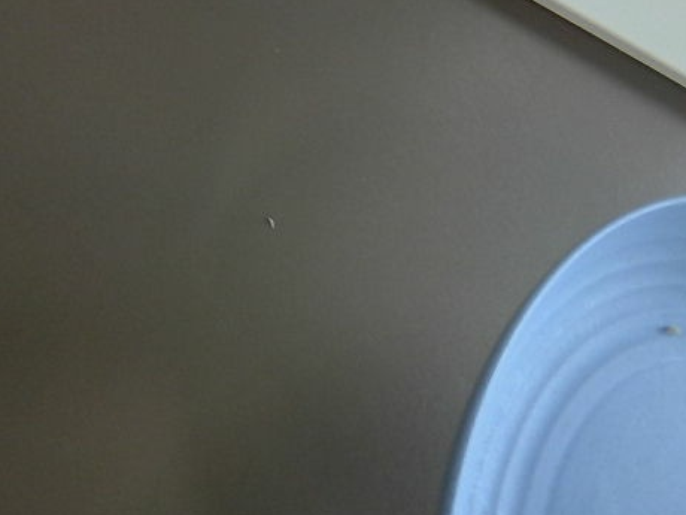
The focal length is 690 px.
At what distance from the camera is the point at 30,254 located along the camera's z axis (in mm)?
225

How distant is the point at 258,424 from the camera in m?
0.239

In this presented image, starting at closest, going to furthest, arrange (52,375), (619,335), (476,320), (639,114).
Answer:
(619,335), (52,375), (476,320), (639,114)

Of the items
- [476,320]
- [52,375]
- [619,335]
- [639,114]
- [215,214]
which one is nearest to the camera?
[619,335]

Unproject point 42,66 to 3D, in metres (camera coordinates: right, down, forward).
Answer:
(-0.100, -0.064, 0.236)

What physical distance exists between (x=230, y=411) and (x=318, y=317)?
44 mm

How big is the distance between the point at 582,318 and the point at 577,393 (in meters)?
0.021

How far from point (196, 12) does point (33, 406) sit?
5.77 inches

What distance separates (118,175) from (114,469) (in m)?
0.095

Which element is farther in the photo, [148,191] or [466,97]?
[466,97]

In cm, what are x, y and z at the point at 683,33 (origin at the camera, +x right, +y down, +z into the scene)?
(17.2, -11.3, 33.9)

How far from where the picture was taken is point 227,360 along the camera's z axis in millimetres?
240

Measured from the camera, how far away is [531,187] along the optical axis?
294 millimetres

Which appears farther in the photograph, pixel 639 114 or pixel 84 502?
pixel 639 114

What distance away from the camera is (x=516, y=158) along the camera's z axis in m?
0.294

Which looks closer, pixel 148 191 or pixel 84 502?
pixel 84 502

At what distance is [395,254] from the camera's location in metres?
0.267

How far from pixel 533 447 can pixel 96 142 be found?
0.169m

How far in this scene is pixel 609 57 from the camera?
32.1 cm

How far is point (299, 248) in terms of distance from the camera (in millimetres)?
255

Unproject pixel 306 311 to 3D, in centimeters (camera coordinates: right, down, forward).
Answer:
(-1.3, 1.9, 25.2)

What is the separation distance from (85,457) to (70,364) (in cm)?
2.9

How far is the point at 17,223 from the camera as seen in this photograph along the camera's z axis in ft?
0.739
